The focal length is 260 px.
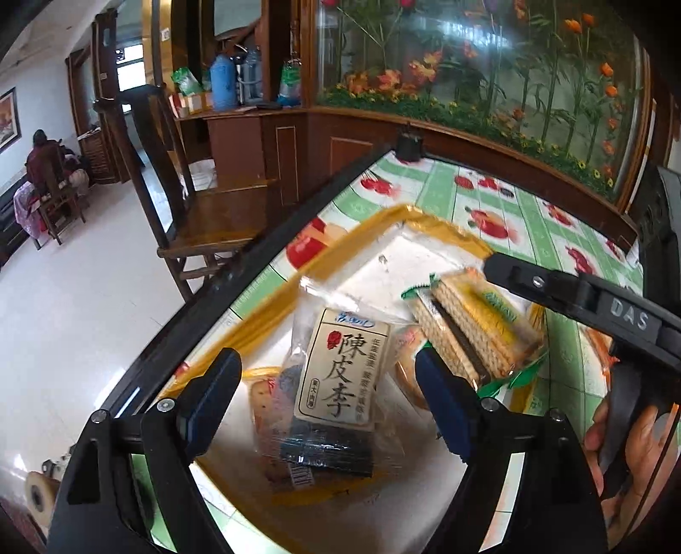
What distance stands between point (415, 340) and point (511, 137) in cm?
125.2

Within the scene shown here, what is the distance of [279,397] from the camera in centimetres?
14.5

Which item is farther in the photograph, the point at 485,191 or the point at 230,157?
the point at 230,157

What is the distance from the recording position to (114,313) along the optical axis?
1.087 m

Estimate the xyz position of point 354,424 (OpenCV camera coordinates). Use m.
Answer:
(0.012, 0.065, 0.105)

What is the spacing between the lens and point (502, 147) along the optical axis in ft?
2.876

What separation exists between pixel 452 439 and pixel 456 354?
91mm

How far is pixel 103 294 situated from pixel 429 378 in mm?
1795

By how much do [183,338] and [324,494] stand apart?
0.518 ft

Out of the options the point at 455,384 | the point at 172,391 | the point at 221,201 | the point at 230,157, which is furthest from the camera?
the point at 230,157

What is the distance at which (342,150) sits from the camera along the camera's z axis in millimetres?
1234

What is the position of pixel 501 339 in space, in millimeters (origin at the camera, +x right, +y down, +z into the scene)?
(107, 37, 133)

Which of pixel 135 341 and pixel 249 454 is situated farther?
pixel 135 341

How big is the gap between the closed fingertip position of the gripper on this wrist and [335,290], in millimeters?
107

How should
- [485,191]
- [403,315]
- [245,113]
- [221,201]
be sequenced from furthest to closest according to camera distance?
[245,113], [221,201], [485,191], [403,315]

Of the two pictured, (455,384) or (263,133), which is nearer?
(455,384)

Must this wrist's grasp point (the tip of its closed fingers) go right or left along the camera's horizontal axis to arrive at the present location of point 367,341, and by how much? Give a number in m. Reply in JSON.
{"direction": "right", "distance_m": 0.020}

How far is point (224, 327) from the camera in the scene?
0.197 meters

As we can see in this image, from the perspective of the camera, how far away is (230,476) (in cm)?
11.7

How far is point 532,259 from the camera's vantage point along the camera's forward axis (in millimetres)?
286

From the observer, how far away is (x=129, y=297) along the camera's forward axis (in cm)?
116.9

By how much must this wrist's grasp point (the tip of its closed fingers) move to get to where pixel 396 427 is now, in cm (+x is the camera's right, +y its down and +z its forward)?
(4.7, 6.4, 2.0)

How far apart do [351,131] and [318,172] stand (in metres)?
0.318

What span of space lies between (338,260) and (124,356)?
48.45 inches

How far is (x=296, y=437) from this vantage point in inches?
4.98

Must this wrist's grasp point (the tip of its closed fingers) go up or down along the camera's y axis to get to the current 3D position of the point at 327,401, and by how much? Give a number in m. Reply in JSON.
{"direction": "down", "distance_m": 0.022}

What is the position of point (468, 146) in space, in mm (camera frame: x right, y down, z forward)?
(640, -601, 953)
